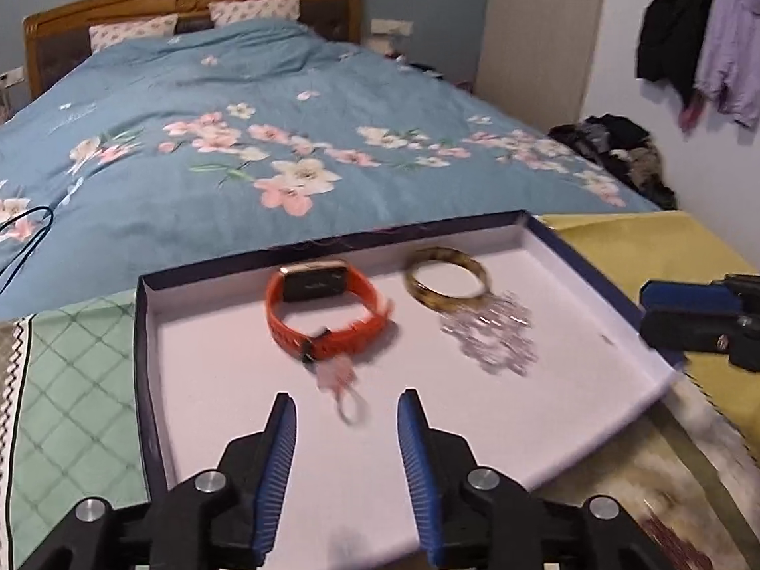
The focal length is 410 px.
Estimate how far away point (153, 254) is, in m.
0.39
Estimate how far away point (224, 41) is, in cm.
145.8
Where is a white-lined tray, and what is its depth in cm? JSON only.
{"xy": [214, 363], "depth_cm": 21.5}
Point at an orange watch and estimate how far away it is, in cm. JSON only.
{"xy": [321, 280], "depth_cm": 24.9}
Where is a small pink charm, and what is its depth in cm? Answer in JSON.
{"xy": [335, 375], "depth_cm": 20.9}
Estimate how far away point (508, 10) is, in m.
1.84
